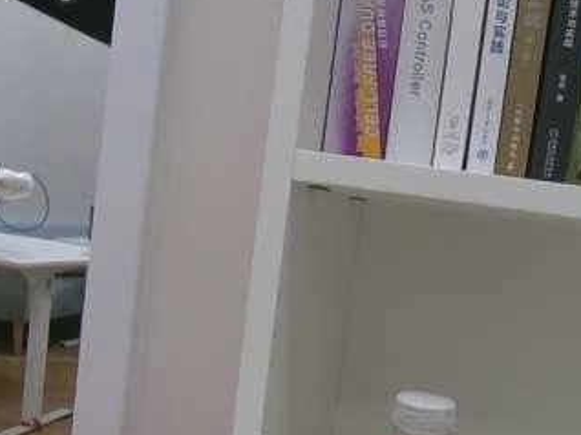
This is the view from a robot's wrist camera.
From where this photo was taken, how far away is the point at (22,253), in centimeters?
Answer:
315.9 cm
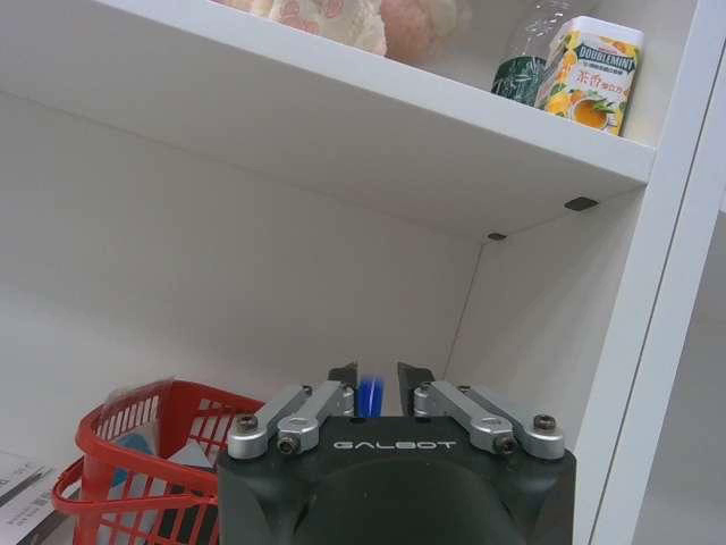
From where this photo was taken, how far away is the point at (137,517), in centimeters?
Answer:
24.5 cm
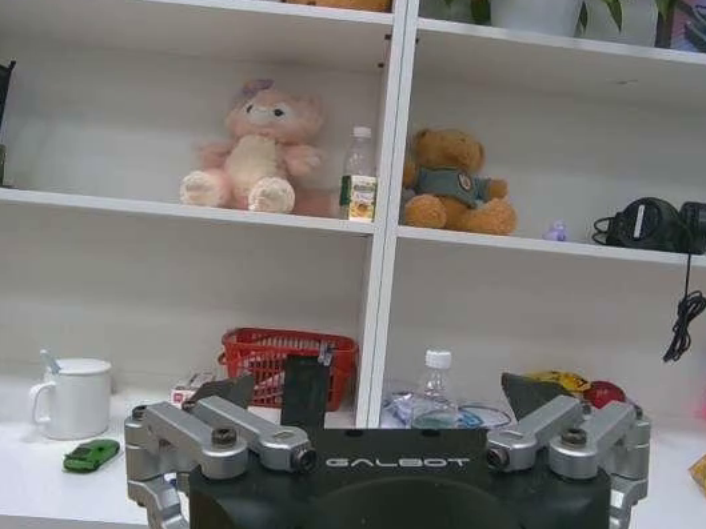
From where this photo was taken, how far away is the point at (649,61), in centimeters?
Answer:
88.7 cm
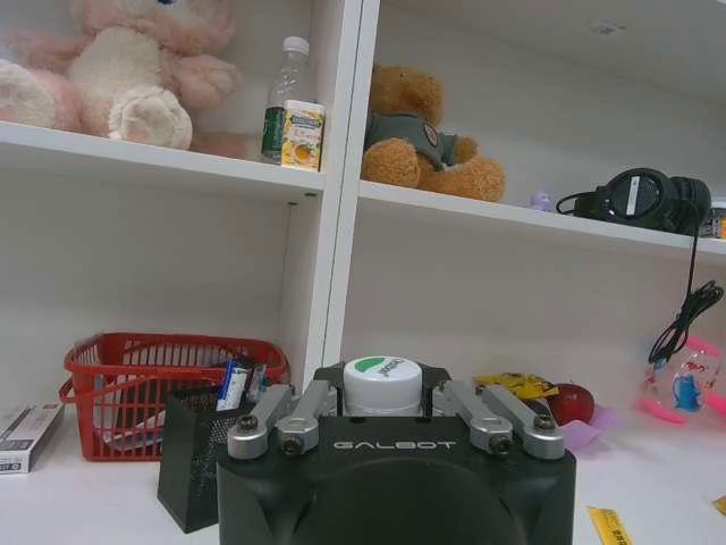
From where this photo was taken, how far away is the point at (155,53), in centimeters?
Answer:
51.3 cm
